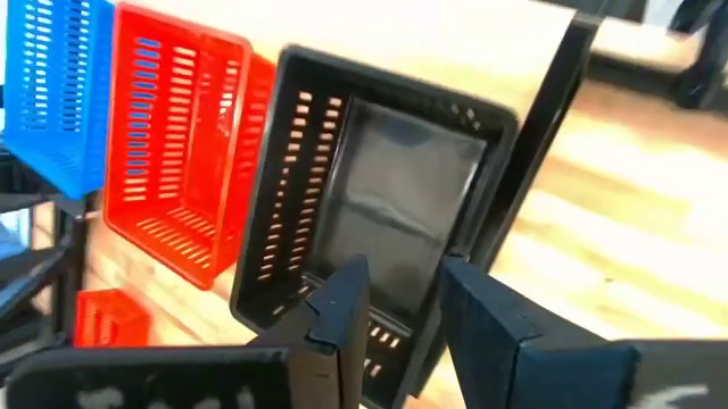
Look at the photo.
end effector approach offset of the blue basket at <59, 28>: 27.3 cm
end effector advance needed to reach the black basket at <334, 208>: 13.1 cm
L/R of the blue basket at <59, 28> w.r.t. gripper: Left
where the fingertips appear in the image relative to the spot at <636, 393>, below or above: Above
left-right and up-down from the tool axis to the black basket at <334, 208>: 3.4 cm to the left / 3.1 cm down
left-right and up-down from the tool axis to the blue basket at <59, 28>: 29.5 cm to the left / 9.0 cm up
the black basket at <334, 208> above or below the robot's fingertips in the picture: Above
